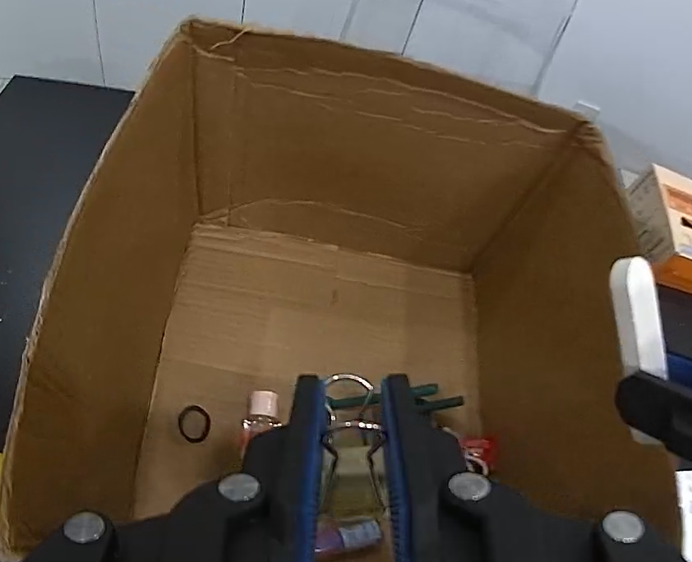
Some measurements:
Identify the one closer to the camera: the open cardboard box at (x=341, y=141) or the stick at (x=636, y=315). stick
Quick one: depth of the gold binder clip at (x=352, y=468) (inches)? 4.8
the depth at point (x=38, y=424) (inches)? 6.4
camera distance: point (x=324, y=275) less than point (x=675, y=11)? yes
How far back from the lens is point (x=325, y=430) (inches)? 4.3
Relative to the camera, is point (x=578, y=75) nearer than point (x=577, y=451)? no
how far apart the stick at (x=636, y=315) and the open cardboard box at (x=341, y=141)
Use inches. 10.3
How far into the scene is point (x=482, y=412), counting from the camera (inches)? 15.8
